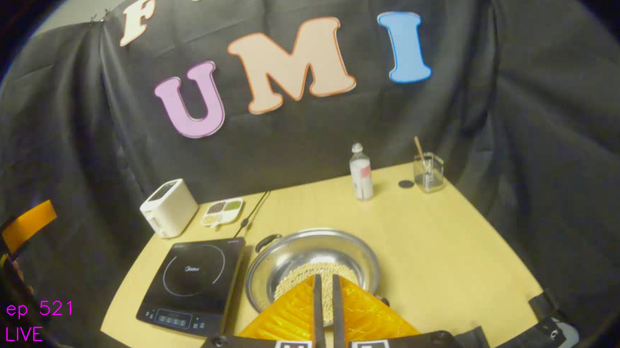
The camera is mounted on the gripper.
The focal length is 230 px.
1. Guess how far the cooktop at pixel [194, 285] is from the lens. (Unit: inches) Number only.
17.4
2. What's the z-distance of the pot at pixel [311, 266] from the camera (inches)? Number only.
19.6
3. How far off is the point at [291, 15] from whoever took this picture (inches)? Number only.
22.1
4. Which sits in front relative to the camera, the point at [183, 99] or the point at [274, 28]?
point at [274, 28]
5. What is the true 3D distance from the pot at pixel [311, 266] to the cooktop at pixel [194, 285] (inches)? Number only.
11.8
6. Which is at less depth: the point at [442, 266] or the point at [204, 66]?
point at [442, 266]
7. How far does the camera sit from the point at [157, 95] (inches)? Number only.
26.3
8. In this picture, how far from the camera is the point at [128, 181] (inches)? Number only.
32.8
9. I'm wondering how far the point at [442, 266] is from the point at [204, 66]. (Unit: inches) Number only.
36.9
